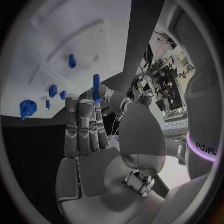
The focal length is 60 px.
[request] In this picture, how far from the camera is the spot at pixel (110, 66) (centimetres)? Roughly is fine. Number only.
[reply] 18
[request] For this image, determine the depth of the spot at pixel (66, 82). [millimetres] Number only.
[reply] 139
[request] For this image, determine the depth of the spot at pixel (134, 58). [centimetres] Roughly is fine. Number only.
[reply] 18
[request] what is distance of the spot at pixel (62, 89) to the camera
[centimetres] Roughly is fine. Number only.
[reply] 15
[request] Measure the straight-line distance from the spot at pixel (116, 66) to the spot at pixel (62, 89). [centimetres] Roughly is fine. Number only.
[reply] 18
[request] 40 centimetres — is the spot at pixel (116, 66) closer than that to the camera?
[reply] Yes
